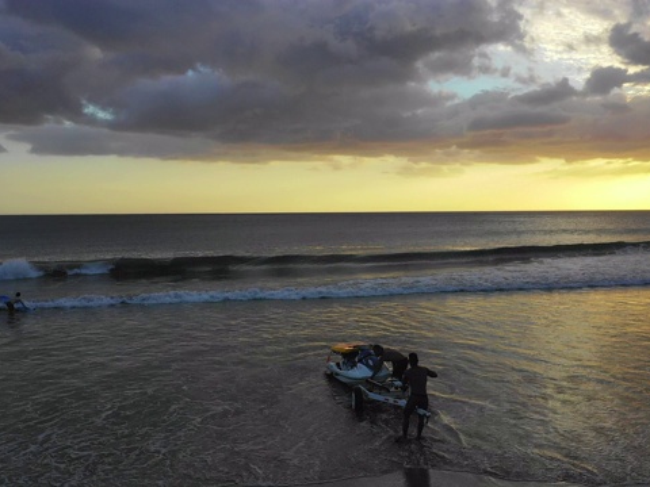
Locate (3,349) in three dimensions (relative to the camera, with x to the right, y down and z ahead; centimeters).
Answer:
(-1068, 355, 1853)

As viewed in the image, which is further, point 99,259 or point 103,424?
point 99,259

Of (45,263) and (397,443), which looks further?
(45,263)

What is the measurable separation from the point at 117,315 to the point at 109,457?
1490cm

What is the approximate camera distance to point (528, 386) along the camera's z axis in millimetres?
12761

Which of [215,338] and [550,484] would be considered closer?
[550,484]

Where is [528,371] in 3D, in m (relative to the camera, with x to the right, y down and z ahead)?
(5.52, 3.47, 13.92)

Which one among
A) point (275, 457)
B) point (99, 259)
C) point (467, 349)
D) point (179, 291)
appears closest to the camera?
point (275, 457)

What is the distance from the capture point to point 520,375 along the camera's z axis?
536 inches

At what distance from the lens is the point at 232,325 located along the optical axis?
21396 mm

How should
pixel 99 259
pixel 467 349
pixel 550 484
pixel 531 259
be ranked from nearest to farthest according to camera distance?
pixel 550 484 → pixel 467 349 → pixel 531 259 → pixel 99 259

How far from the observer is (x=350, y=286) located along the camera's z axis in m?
30.4

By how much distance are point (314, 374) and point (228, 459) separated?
5047mm

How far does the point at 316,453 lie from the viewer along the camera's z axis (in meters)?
9.77

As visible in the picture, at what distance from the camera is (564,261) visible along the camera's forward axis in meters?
41.4

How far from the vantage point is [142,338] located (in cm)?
1953

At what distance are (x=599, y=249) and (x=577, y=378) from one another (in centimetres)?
4355

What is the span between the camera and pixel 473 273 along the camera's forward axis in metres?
33.8

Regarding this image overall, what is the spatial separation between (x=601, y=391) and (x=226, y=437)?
28.4 ft

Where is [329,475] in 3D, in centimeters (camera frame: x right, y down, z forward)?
(9, 392, 894)

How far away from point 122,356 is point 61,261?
122 feet

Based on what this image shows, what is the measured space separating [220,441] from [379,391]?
396cm

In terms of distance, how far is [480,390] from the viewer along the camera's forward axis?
12.6 metres
